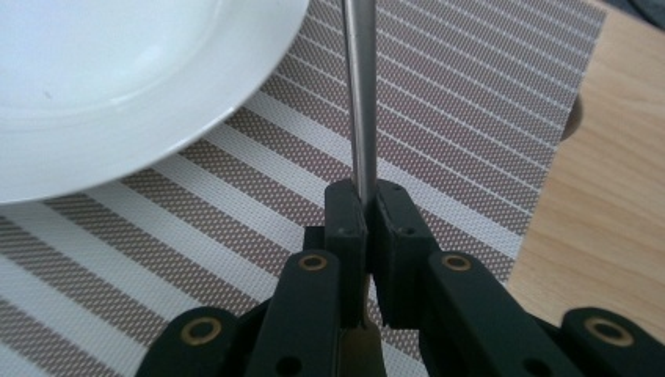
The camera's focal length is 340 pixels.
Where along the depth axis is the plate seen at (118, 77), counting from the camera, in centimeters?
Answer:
15.0cm.
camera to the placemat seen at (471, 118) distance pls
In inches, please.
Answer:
6.5in.
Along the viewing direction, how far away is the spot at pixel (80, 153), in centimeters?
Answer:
11.2cm.
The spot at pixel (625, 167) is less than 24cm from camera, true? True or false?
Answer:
True.
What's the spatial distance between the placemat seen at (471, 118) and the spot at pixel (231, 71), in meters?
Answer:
0.113m.
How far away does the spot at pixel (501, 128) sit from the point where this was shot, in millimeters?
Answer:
166mm.
